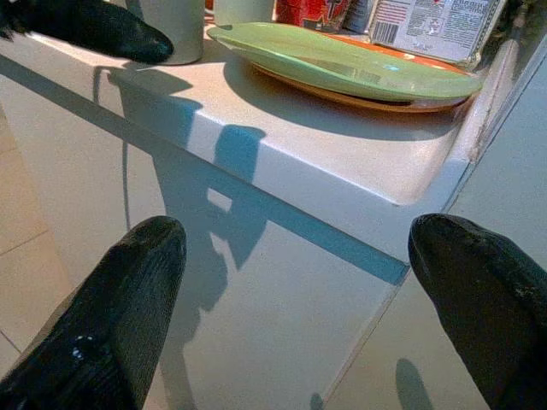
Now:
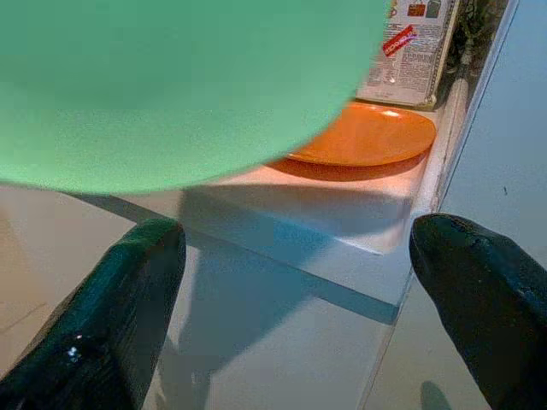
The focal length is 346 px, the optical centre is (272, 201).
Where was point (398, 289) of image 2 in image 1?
hidden
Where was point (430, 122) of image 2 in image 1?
[472, 78]
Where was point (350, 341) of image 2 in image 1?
[345, 298]
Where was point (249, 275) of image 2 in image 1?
[246, 214]
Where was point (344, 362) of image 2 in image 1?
[334, 319]
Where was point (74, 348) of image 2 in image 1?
on the gripper
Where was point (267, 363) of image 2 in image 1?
[253, 310]
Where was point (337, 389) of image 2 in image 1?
[321, 346]
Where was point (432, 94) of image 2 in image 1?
[478, 52]
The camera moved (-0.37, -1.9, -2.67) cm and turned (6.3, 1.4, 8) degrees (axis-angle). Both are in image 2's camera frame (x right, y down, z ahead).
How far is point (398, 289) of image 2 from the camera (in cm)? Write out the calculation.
Same point in image 1: hidden, so can't triangulate
Depth ≈ 19.8 cm
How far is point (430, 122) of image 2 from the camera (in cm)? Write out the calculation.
Same point in image 1: (472, 78)
Lens distortion: small
Without the rotation = (472, 78) rotated by (-6.3, -1.4, -8) degrees = (439, 96)
Shift in y = 96 − 122 = -26 px
Pixels from centre = 96 − 201 = -105 px
Depth = (focal length × move down − pixels from centre × move ahead) / shift = (346 × (-1.9) − (-105) × (-2.67)) / (-26) = (-657.4 − 280.35) / (-26) = -937.75 / (-26) = 36.1 cm
